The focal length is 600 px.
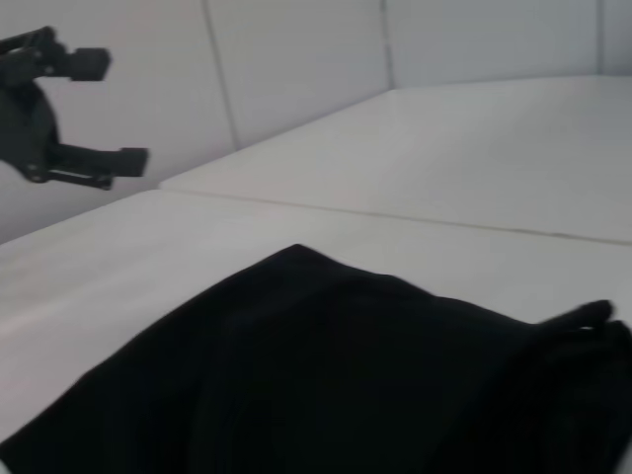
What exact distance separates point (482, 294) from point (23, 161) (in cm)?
33.8

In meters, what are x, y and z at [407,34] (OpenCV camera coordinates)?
(0.167, -0.400, 1.179)

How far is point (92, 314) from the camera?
19.09 inches

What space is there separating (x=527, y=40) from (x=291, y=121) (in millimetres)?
429

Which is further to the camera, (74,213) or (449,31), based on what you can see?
(449,31)

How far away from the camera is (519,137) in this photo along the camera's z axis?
737 millimetres

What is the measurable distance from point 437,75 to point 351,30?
0.190 meters

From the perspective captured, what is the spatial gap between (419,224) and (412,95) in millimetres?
736

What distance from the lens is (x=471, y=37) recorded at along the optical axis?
1091mm

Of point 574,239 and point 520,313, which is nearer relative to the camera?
point 520,313

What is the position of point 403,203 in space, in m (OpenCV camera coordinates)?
(0.081, -0.034, 0.594)

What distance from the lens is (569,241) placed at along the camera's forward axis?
44.1cm

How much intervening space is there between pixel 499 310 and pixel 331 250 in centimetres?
18.1

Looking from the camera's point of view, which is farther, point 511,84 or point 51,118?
point 511,84

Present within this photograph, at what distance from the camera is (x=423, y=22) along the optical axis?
1146mm

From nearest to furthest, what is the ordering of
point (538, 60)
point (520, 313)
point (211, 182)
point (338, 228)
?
1. point (520, 313)
2. point (338, 228)
3. point (211, 182)
4. point (538, 60)

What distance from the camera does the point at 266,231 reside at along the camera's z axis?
0.594 metres

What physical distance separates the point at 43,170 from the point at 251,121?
621mm

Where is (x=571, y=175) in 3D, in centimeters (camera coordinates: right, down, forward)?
(23.6, -6.0, 57.2)

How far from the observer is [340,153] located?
851mm

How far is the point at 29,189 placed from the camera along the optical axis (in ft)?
2.650

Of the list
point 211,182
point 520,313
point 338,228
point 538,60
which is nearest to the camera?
point 520,313

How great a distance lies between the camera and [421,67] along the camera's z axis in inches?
46.80
